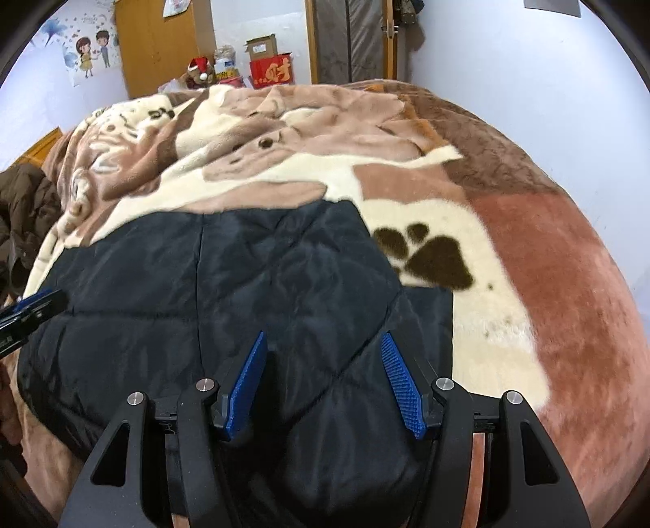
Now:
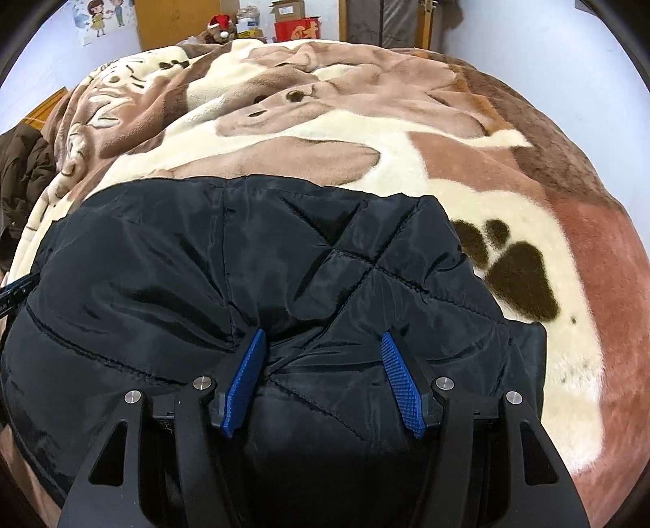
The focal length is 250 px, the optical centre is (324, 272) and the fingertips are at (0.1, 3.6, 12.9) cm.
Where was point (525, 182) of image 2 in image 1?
[447, 189]
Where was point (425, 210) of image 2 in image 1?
[336, 213]
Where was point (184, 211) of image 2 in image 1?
[174, 239]
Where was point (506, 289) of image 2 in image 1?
[424, 272]
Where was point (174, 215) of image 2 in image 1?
[166, 242]
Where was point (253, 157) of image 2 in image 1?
[233, 198]
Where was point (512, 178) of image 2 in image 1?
[435, 188]
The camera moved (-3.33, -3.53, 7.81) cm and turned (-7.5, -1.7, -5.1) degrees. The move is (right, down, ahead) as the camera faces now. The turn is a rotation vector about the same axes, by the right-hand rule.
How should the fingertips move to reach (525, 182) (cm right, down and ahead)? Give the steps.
Same point in image 1: (447, 189)
Lens distortion: too large to triangulate
Depth ≈ 19.6 cm
Right of the camera ≈ 22.3 cm
Down from the camera ≈ -9.9 cm
From the fingertips = (right, down, depth) − fingertips = (22.3, -9.9, 19.6) − (0.1, 3.6, 12.9) = (22.2, -13.5, 6.7) cm
If I closed now, would that point be between the fingertips? no
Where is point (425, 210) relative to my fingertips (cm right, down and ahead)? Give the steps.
Same point in image 1: (336, 213)
Lens distortion: too large to triangulate
Depth ≈ 13.7 cm
Right of the camera ≈ 6.0 cm
Down from the camera ≈ -3.7 cm
From the fingertips = (right, down, depth) − fingertips = (6.0, -3.7, 13.7) − (0.1, 3.6, 12.9) = (5.9, -7.3, 0.8) cm
If I closed now, would that point be between the fingertips? no
